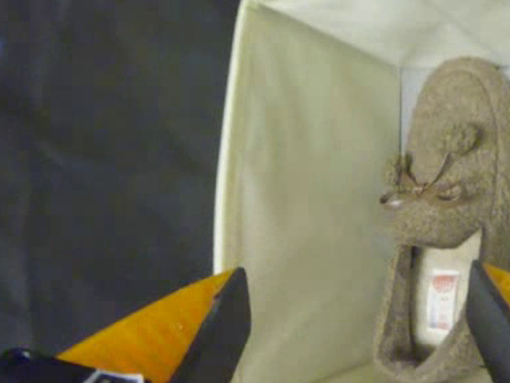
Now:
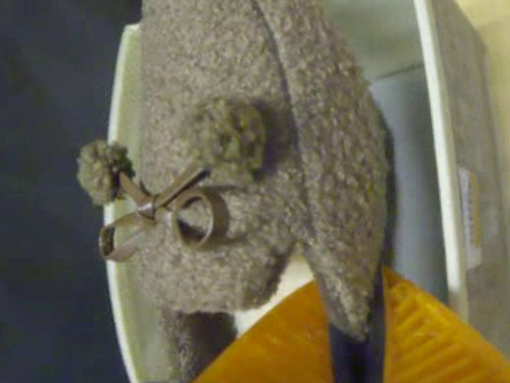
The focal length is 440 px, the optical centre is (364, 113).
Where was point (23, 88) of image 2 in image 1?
[114, 66]
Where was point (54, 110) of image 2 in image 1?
[149, 91]
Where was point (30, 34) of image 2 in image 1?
[122, 9]
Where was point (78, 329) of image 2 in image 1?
hidden
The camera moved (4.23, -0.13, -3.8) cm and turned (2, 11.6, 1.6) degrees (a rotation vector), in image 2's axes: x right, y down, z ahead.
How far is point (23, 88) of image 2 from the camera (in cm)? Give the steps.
Same point in image 1: (114, 66)
Lens distortion: too large to triangulate
Depth by eye ≈ 36.3 cm
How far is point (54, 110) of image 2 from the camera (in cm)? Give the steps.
Same point in image 1: (149, 91)
Lens distortion: too large to triangulate
Depth by eye ≈ 39.5 cm
